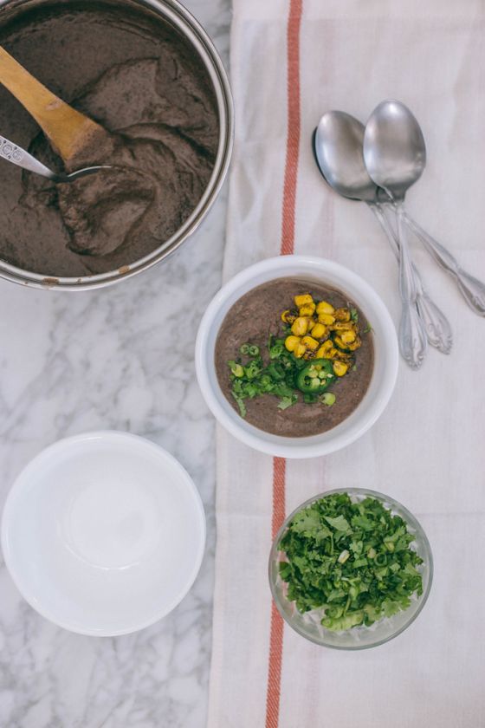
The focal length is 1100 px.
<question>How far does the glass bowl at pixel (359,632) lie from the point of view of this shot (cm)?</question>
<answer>72.6 cm</answer>
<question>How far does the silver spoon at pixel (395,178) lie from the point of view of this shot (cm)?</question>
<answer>72.9 cm</answer>
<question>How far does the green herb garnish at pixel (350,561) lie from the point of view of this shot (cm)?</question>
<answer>70.7 cm</answer>
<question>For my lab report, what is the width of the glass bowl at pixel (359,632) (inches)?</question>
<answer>4.2 in</answer>
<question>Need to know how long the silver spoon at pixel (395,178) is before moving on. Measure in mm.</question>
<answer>177 mm</answer>
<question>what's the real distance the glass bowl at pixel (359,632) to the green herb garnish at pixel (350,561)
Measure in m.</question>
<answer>0.054 m</answer>
